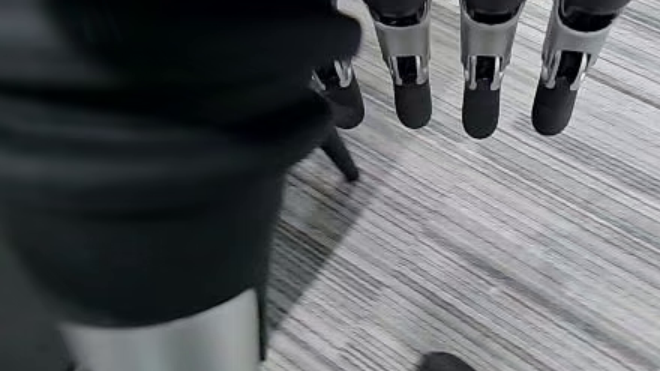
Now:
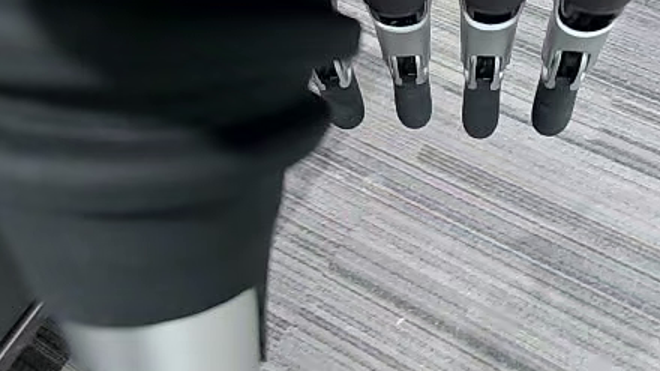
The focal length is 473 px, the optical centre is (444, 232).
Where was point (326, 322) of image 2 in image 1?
[420, 286]
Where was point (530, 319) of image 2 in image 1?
[630, 298]
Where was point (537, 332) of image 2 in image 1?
[639, 313]
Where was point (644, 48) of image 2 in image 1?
out of view
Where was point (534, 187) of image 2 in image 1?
[637, 162]
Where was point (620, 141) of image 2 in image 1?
out of view
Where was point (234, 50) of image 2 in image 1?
on the gripper
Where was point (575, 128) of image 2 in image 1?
out of view
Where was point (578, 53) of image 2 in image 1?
on the gripper
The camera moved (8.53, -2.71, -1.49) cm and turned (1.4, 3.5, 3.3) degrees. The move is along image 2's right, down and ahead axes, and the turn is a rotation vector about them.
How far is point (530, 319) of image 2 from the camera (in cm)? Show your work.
Same point in image 1: (630, 298)
Lens distortion: small
Corrected for the turn = (630, 298) rotated by (-1.4, -3.5, -3.3) degrees = (602, 298)
Disparity in x = 602 − 530 = 72 px
Pixels from centre = 602 − 444 = 158 px
Depth = (focal length × move right − pixels from centre × move ahead) / disparity = (473 × 8.53 − 158 × (-1.49)) / 72 = (4034.69 − (-235.42)) / 72 = 4270.11 / 72 = 59.3 cm
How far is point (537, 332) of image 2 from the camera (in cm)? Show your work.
Same point in image 1: (639, 313)
Lens distortion: small
Corrected for the turn = (639, 313) rotated by (-1.4, -3.5, -3.3) degrees = (611, 313)
Disparity in x = 611 − 537 = 74 px
Pixels from centre = 611 − 444 = 167 px
Depth = (focal length × move right − pixels from centre × move ahead) / disparity = (473 × 8.53 − 167 × (-1.49)) / 74 = (4034.69 − (-248.83)) / 74 = 4283.52 / 74 = 57.9 cm
